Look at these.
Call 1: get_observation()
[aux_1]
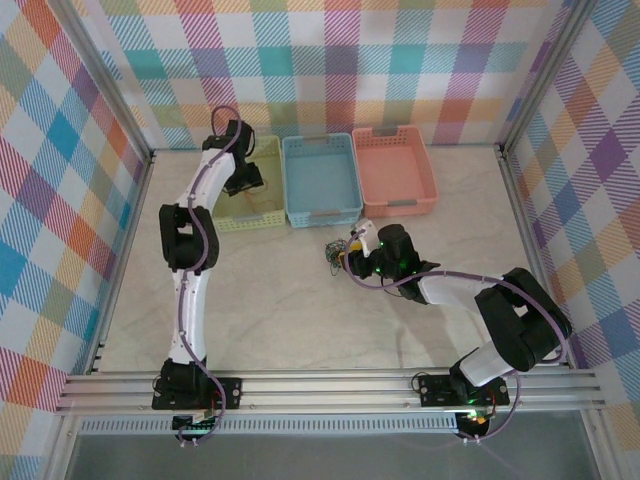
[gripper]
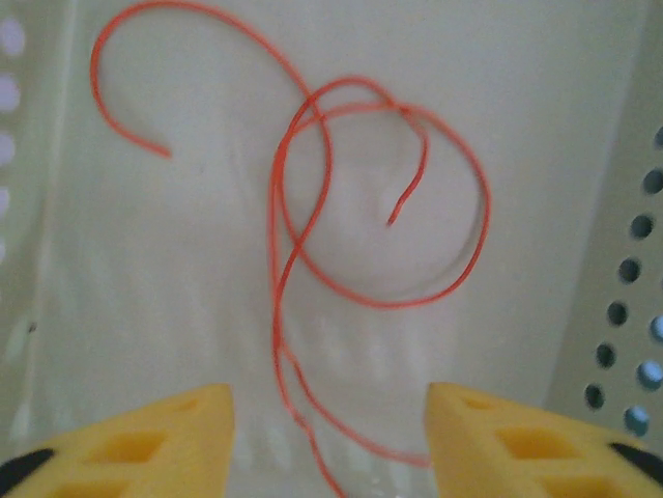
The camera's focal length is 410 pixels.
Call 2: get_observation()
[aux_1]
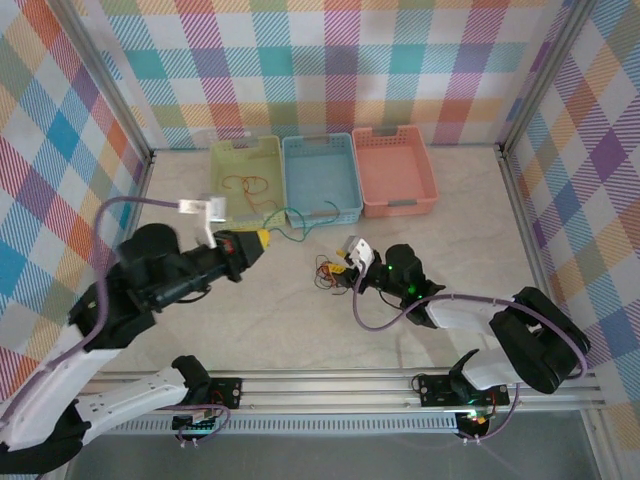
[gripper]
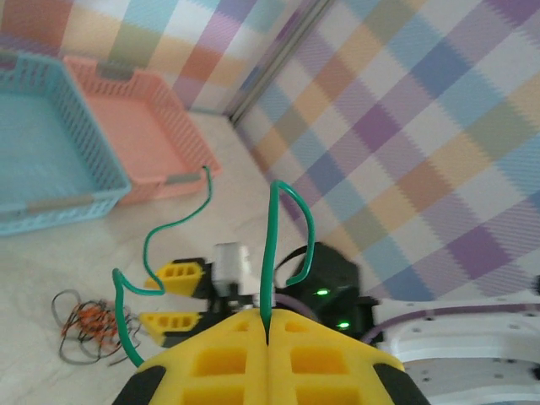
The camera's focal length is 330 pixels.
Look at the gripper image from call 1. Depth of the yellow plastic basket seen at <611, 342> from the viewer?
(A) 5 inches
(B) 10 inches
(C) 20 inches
A
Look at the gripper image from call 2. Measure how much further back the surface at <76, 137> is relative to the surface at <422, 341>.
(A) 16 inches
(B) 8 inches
B
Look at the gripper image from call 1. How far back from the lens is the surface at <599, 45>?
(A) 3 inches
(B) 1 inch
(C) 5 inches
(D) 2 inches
C
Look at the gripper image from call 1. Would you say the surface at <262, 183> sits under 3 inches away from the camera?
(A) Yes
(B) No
B
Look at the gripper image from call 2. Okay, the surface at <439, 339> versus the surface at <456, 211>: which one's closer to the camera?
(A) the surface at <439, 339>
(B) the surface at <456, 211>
A
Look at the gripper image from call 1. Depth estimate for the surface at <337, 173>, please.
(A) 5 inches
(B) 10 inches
A
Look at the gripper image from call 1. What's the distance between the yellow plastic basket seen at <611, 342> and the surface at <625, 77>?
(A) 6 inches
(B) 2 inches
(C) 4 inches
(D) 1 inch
C
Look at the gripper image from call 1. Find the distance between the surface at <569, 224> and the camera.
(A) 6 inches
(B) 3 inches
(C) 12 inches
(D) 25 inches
A
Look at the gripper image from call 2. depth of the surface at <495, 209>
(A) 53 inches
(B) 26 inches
B
